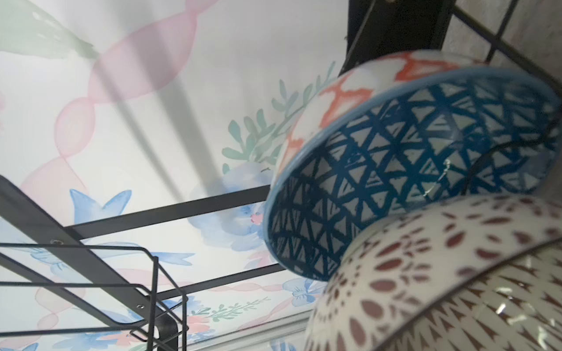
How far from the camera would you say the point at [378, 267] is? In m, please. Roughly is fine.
I'd estimate 0.07 m.

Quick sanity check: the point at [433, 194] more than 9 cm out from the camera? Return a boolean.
true

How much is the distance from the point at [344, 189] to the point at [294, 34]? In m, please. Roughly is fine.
Around 0.11 m.

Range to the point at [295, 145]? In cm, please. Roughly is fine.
I'd say 10 cm.

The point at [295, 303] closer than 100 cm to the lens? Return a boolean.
true

